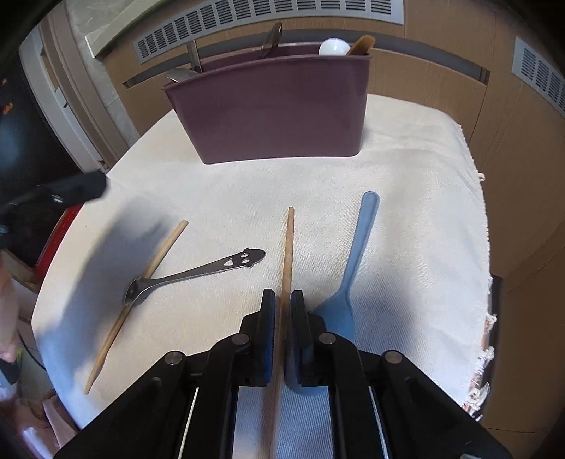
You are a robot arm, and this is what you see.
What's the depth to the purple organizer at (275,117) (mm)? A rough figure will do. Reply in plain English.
I'd say 170 mm.
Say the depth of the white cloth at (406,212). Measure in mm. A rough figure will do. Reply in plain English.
About 152 mm.
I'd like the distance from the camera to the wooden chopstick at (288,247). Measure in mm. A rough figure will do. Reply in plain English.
I'd say 156 mm.
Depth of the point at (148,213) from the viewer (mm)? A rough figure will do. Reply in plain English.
Approximately 204 mm.
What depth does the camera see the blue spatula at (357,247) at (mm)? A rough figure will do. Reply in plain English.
Looks like 145 mm.
